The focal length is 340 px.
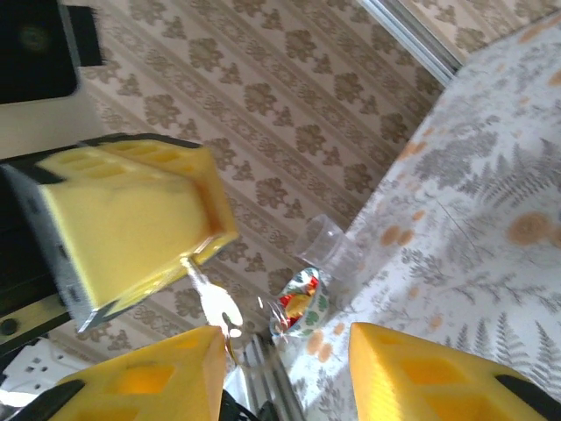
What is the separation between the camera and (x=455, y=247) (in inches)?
15.84

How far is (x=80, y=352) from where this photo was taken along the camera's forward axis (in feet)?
2.182

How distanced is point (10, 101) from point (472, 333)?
36.9 cm

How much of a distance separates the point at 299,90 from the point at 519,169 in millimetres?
454

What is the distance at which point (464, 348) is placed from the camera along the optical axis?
314mm

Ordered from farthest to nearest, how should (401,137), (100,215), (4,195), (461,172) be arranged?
1. (401,137)
2. (461,172)
3. (4,195)
4. (100,215)

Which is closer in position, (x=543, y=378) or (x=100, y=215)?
(x=100, y=215)

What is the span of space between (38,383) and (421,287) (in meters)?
0.451

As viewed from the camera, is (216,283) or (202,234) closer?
(202,234)

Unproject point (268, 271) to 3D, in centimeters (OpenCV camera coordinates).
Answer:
(-3.1, 13.1, 73.7)

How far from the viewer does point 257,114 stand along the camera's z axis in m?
0.706

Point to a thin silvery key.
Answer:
[209, 299]

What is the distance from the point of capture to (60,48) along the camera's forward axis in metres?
0.125

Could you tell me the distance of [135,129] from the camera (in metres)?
0.660

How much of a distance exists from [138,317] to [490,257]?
0.630m

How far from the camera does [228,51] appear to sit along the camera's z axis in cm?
68.3

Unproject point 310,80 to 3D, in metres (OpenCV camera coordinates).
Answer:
(0.059, -0.275, 0.723)

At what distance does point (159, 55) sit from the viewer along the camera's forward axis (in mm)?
657
